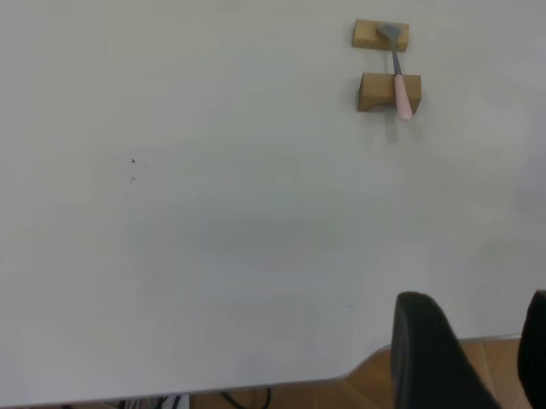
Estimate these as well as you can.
What distance is the spot at pixel (32, 347) from the camera at?
A: 45.7 centimetres
B: 73.7 centimetres
-> A
How far does the spot at pixel (14, 384) lie from the point of view of this shot?
A: 44.4 centimetres
B: 25.8 centimetres
-> A
How far is the spot at pixel (11, 295) to the spot at pixel (57, 354)?
A: 12.5 centimetres
B: 7.2 centimetres
-> B
